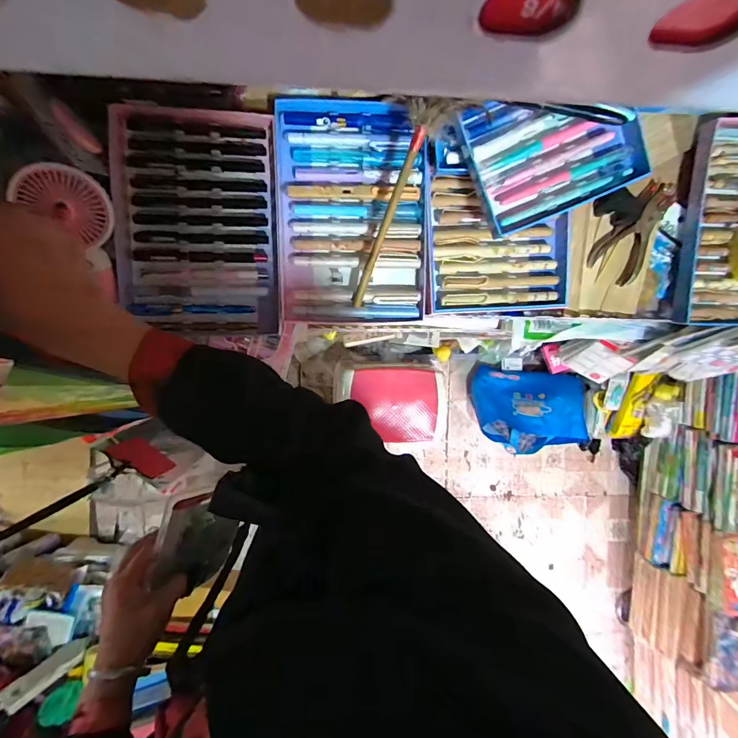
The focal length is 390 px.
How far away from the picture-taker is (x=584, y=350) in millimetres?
909

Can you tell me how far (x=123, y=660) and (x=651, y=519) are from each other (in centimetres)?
148.1

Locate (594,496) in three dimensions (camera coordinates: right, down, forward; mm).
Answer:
(809, 459, 1396)

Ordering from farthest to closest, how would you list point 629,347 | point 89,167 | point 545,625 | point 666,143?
1. point 629,347
2. point 666,143
3. point 89,167
4. point 545,625

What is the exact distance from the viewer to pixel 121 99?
37.6 centimetres

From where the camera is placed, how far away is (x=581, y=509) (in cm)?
139.2

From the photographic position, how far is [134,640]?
0.387 m

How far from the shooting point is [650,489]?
127.3 centimetres

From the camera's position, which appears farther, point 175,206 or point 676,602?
point 676,602

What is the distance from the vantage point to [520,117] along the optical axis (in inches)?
15.18

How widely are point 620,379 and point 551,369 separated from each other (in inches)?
7.56

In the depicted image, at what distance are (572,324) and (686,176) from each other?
0.287 metres

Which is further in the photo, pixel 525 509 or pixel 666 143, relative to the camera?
pixel 525 509

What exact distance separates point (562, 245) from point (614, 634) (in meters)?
1.587

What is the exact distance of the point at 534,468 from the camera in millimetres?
1371

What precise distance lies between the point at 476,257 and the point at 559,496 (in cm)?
122.5

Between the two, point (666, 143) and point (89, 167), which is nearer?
point (89, 167)

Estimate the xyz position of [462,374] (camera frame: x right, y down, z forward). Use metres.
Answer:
(0.314, 0.017, 1.306)

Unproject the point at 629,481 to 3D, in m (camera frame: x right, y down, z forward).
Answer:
(0.896, 0.388, 1.340)

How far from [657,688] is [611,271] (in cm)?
149.7

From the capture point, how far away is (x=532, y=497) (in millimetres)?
1374

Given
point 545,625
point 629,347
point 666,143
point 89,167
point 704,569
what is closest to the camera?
point 545,625

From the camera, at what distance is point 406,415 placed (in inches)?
41.48
